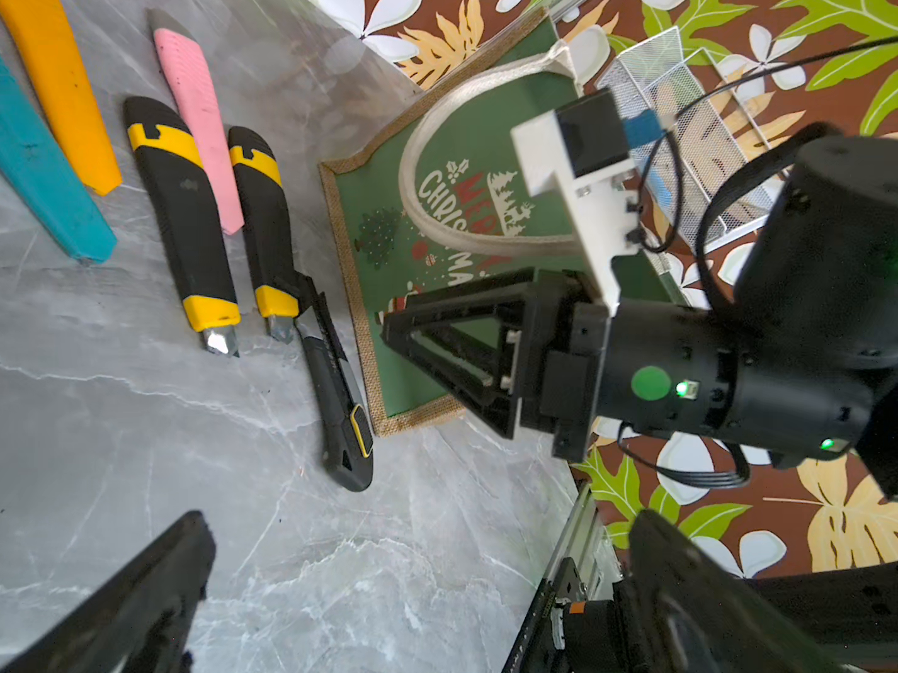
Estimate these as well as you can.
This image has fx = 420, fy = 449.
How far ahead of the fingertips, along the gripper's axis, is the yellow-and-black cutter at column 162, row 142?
Roughly 20.9 centimetres.
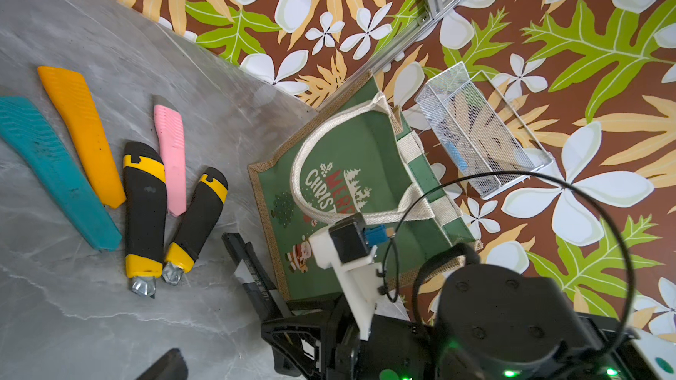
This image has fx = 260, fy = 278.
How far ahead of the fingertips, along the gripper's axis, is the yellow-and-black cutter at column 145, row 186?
Roughly 19.3 centimetres.
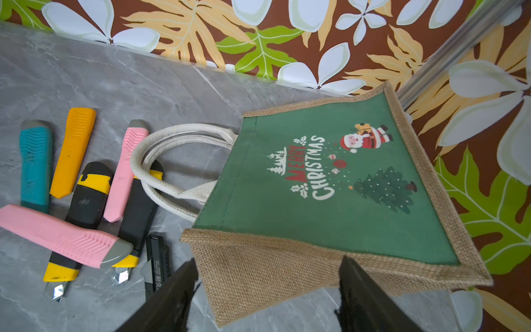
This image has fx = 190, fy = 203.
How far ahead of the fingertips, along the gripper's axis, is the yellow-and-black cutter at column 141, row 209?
Roughly 14.2 centimetres.
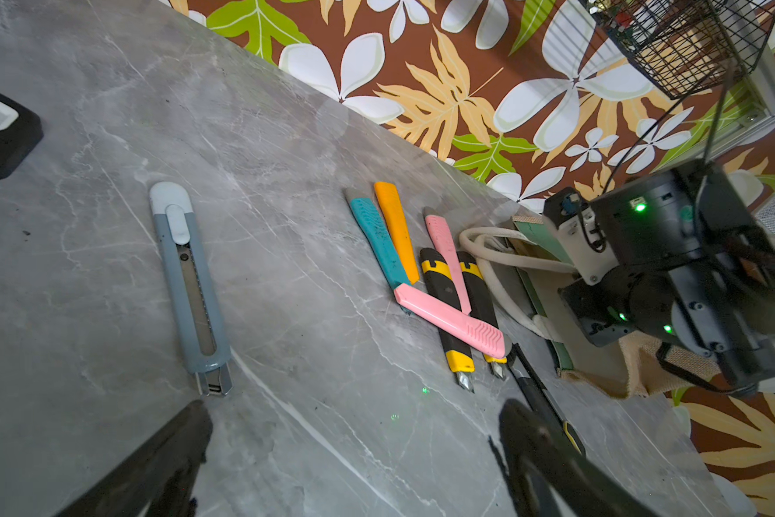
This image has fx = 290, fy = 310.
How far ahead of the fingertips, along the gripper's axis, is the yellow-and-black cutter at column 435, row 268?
Roughly 25.3 centimetres.
